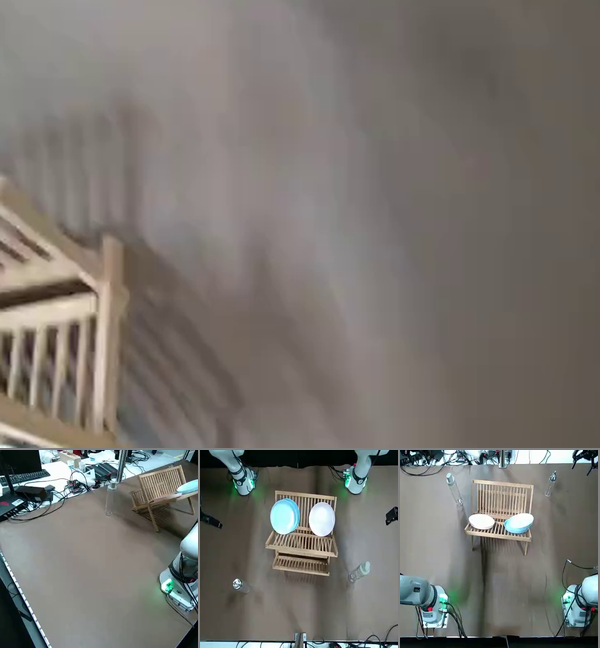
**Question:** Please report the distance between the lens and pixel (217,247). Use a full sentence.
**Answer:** The estimated depth of pixel (217,247) from the camera is 587mm.

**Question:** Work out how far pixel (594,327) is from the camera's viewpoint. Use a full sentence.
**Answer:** Pixel (594,327) sits 540mm from the camera.

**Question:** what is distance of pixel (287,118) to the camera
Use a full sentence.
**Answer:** Pixel (287,118) has a depth from the camera of 544mm.

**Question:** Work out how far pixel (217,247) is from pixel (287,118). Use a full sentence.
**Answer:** The distance separating pixel (217,247) and pixel (287,118) is roughly 134mm.

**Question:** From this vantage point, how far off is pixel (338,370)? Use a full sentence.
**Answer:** The distance between the lens and pixel (338,370) is 598mm.

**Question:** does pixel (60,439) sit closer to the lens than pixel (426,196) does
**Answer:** Yep

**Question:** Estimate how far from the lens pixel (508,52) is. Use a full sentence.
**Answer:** The distance from the camera to pixel (508,52) is 495mm.

